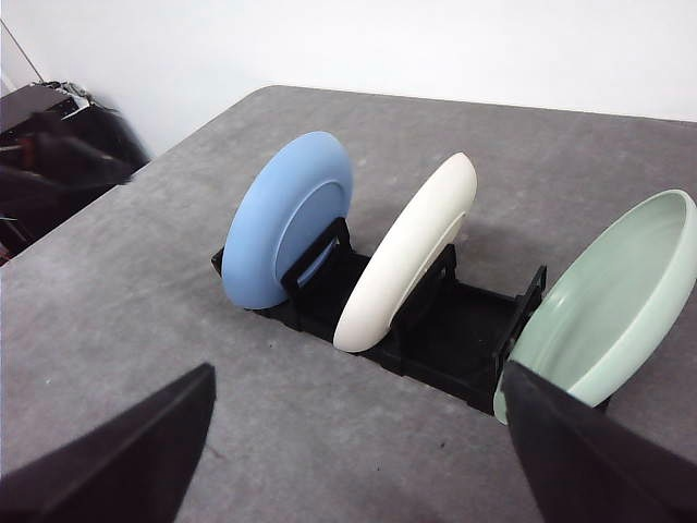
[request] Using the wrist camera's axes, express the position of the black rack located at (x=453, y=332) relative to the matte blue round plate located at (x=301, y=191) as left/right, up/down and forward/back distances. [centimetres]
[reply] right by 14.3 / down by 13.2 / forward by 2.8
[request] The white plate located at (x=427, y=226) is where the matte blue round plate located at (x=301, y=191) has to end up. Which way does it move, left or right?
[reply] right
[request] Relative to the photo, should the white plate located at (x=427, y=226) be pushed down or up so it arrives at the black rack located at (x=453, y=332)?
[reply] down
